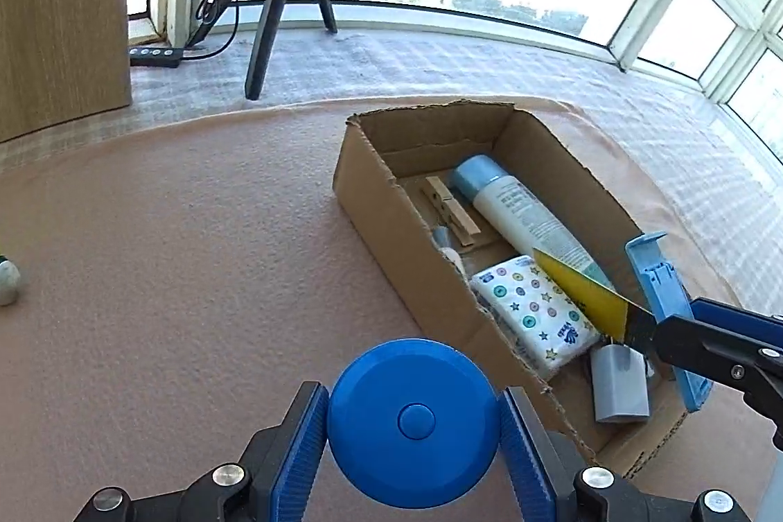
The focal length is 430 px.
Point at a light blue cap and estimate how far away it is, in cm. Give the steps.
Position in the image: (474, 172)
Opposite edges: (455, 189), (495, 161)
Span in the image = √((495 - 455)² + (189 - 161)²) = 49 px
True span ≈ 3.8 cm
Distance from the camera = focal length · true span / span in the image = 430 · 3.8 / 49 = 33.3 cm
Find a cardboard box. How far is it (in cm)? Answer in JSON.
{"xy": [370, 172], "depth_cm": 24.2}
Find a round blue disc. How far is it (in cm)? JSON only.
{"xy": [412, 422], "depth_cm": 11.1}
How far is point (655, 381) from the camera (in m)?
0.279
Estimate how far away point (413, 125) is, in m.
0.291
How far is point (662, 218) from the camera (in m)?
0.439
